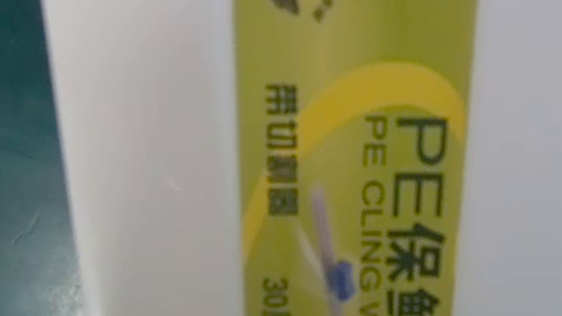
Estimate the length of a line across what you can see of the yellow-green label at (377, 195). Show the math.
Actual size: about 3.1 cm
Endpoints: (242, 195), (461, 195)
Size in pixels = 461 - 242 = 219 px
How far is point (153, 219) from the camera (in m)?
0.074
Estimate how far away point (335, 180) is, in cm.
7.3
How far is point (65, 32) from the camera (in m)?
0.068
